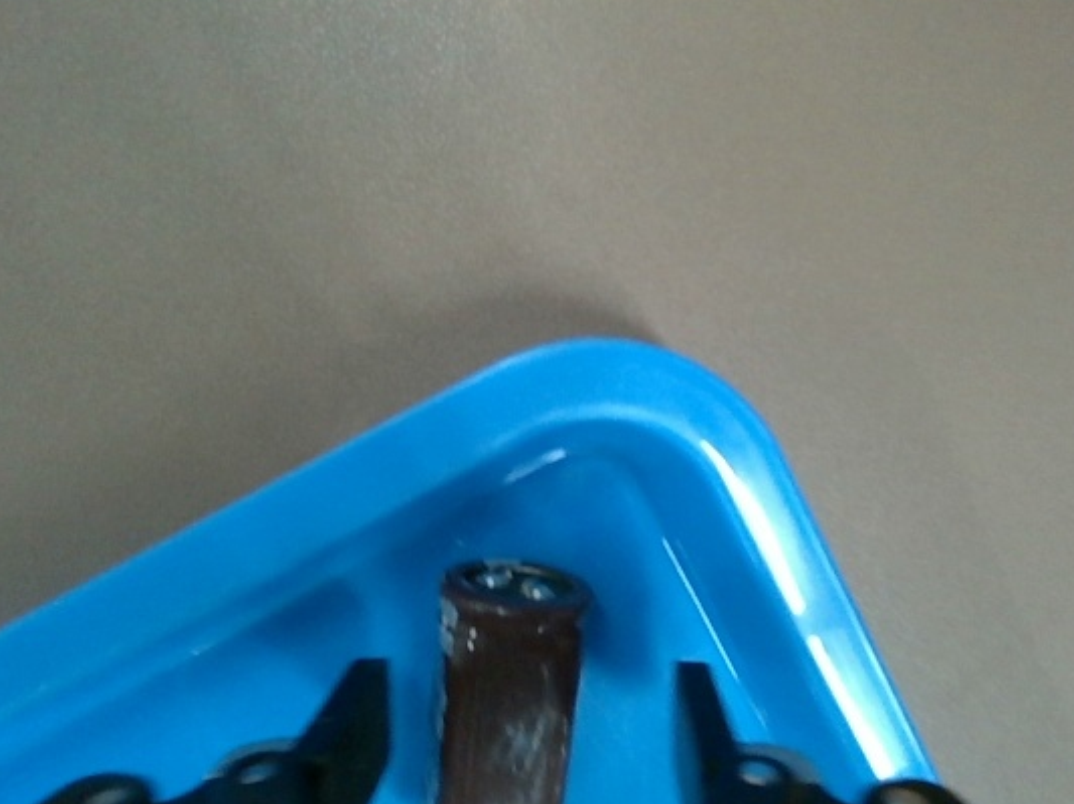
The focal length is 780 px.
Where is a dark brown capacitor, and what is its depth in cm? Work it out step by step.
Pixel: (502, 734)
Edge pixels: (437, 730), (572, 741)
Apparent span = √((572 - 437)² + (741 - 730)²) = 135 px
True span ≈ 2.5 cm
Depth = focal length · true span / apparent span = 780 · 2.5 / 135 = 14.4 cm
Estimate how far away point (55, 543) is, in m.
0.155
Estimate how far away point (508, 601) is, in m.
0.139
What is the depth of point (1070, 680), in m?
0.179
